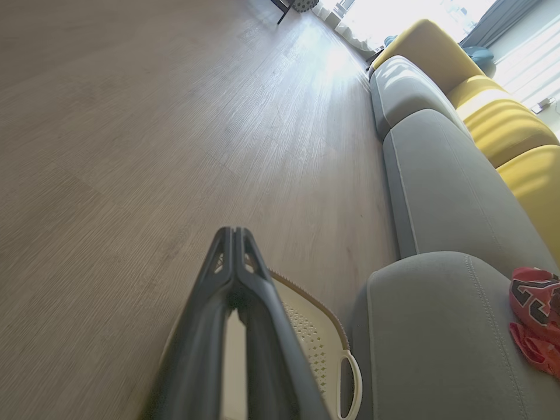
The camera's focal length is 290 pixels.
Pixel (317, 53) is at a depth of 2332 mm.
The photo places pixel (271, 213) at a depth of 851 mm.
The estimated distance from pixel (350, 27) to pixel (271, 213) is 3616 mm.
